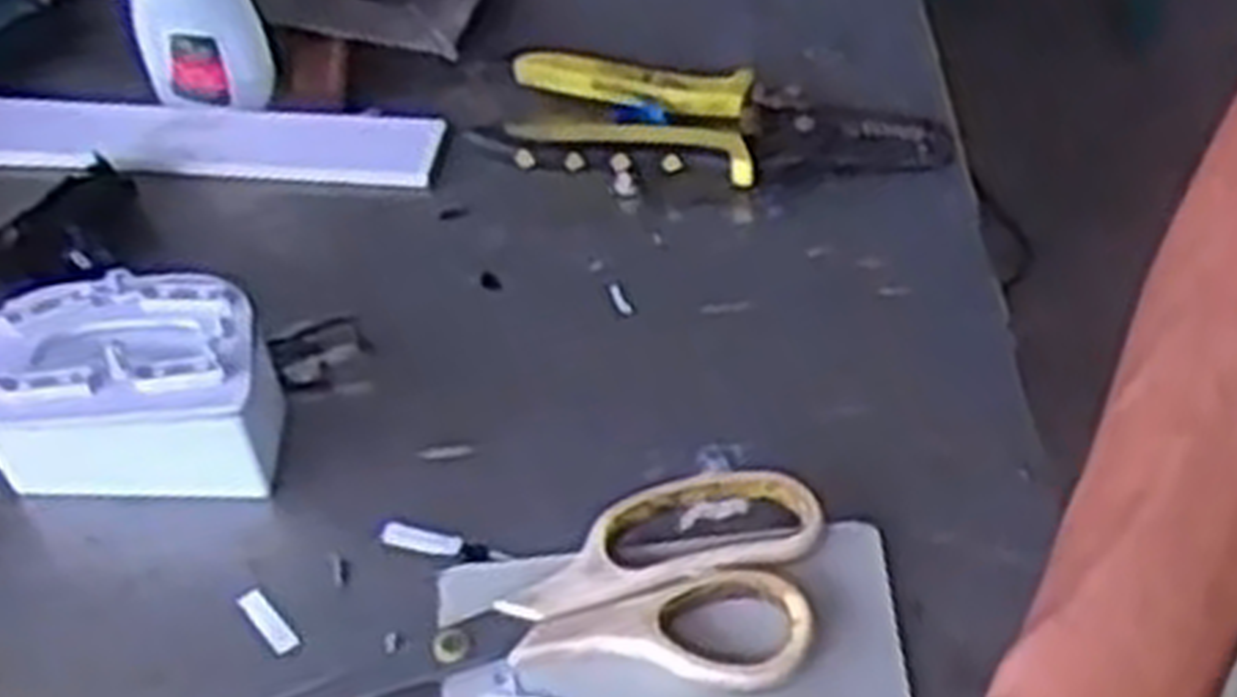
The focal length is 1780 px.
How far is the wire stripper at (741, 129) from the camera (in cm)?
66.5
